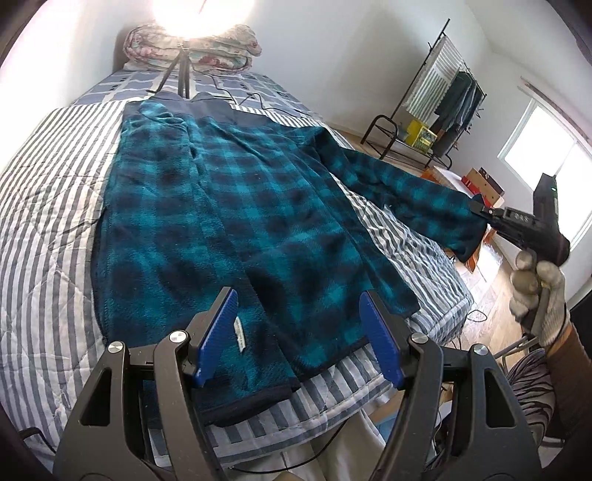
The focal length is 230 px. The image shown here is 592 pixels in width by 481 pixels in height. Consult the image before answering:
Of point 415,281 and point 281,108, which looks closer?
point 415,281

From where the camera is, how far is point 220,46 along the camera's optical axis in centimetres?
85.5

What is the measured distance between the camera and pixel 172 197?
0.814 feet

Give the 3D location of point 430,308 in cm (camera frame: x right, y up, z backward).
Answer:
(22.8, -12.7, -32.6)

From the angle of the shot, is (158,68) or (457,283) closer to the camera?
(457,283)

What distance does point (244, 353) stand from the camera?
0.512ft

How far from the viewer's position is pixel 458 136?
2111 mm

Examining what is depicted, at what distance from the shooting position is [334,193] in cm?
42.4

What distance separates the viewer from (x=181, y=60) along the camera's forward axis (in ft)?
1.54

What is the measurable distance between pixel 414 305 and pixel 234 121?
1.813 feet

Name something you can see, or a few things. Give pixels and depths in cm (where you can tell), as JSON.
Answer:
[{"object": "folded floral blanket", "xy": [192, 48]}, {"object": "bed", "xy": [44, 229]}, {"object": "clothes rack", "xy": [437, 111], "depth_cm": 188.8}, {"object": "tripod", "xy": [181, 70], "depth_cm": 48.8}]

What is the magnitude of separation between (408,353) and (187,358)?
0.08 metres

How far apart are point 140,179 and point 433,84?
2.52m

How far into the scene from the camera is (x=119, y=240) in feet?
0.58

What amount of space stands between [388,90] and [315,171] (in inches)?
88.01

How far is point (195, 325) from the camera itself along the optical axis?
3.19 inches

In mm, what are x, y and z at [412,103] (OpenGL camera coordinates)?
(1136, 1272, -1762)

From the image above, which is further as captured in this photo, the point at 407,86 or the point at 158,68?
the point at 407,86
